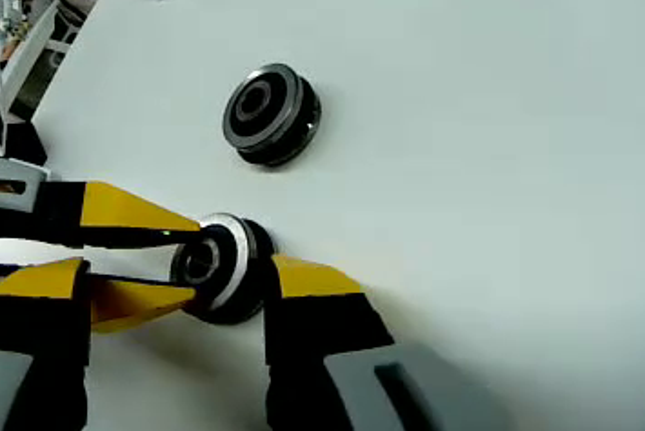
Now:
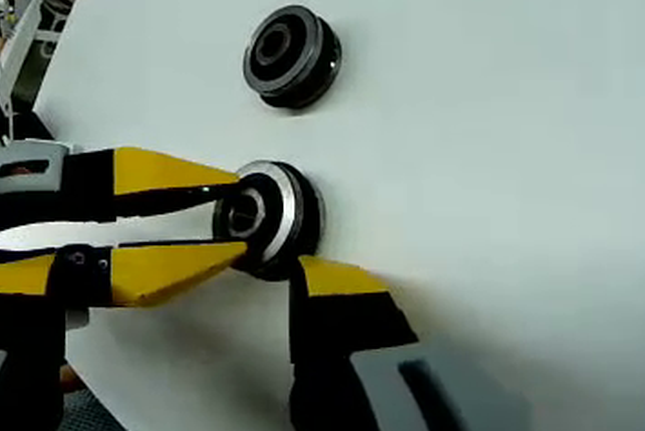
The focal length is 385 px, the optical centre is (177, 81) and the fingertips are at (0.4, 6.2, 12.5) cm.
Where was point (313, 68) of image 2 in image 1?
[289, 128]
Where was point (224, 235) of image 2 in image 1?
[179, 279]
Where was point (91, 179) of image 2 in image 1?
[62, 207]
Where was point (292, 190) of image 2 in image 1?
[248, 246]
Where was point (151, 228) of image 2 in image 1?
[115, 260]
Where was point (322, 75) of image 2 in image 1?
[298, 136]
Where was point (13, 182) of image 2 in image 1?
out of view
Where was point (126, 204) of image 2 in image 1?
[92, 235]
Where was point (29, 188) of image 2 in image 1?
[5, 206]
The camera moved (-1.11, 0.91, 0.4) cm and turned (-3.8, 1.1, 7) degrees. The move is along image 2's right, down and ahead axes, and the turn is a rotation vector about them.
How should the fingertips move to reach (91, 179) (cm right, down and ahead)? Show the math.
Same point in image 1: (62, 207)
Lens distortion: too large to triangulate
Depth by eye ~ 14.2 cm
Right of the camera ~ -3.3 cm
Down from the camera ~ 3.7 cm
Offset = (right, down, depth) - fingertips = (-3.3, 3.7, 14.2) - (0.4, 6.2, 12.5) = (-3.7, -2.5, 1.7) cm
Between the fingers? no
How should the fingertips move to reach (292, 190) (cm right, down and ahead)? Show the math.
Same point in image 1: (248, 246)
Lens distortion: significant, but it mostly cancels in the depth
With the camera's turn undone = (248, 246) rotated by (3.8, -1.1, -7) degrees = (256, 207)
Disparity in x = 256 - 292 = -36 px
Pixels from centre = 256 - 177 = 79 px
Depth = (focal length * move right - pixels from centre * move ahead) / disparity = (385 * (-1.11) - 79 * 0.4) / (-36) = (-427.35 - 31.6) / (-36) = -458.95 / (-36) = 12.7 cm
Right of the camera ~ 4.1 cm
Down from the camera ~ 3.8 cm
Offset = (right, down, depth) - fingertips = (4.1, 3.8, 12.7) - (0.4, 6.2, 12.5) = (3.7, -2.4, 0.2) cm
Between the fingers? no
